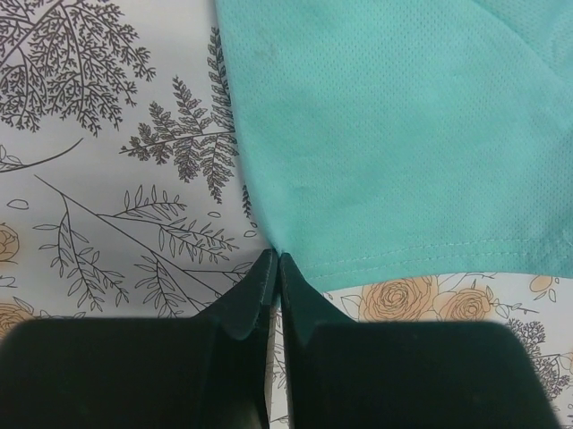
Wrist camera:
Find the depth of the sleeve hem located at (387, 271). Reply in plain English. Estimated at 161 millimetres.
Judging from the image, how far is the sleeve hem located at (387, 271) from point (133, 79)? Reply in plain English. They're about 130 millimetres apart.
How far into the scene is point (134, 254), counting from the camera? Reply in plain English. I'd estimate 141 millimetres.
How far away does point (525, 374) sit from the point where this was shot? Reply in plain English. It's about 30 millimetres away.
